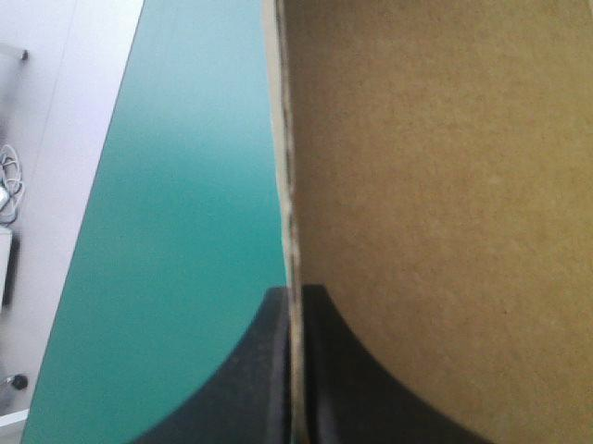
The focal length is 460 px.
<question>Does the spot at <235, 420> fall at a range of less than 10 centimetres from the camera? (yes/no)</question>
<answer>Yes</answer>
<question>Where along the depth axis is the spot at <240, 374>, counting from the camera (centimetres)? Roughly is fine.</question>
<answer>8 centimetres</answer>
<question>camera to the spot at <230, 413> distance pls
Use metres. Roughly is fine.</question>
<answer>0.07 metres</answer>
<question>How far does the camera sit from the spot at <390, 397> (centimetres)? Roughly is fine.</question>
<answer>7 centimetres</answer>
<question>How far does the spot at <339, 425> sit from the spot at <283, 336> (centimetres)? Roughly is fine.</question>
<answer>3 centimetres</answer>
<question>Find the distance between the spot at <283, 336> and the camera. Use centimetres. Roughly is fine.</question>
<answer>9 centimetres</answer>
